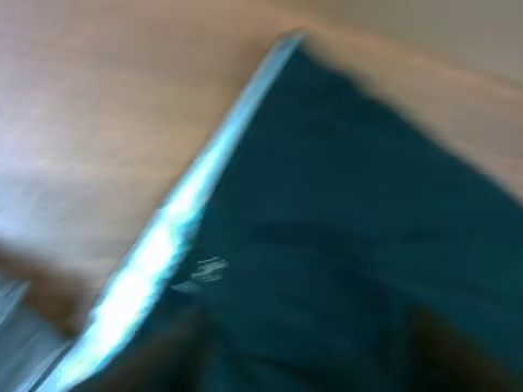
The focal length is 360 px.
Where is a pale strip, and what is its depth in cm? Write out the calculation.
Position in the image: (157, 250)
Opposite edges: (160, 208), (195, 230)
Size in pixels = √((195 - 160)² + (230 - 208)²) = 41 px
Actual size ≈ 2.9 cm
Distance = focal length × actual size / size in pixels = 360 × 2.9 / 41 = 25.5 cm
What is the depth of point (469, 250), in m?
0.361
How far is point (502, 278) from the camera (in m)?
0.373
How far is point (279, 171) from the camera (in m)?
0.292
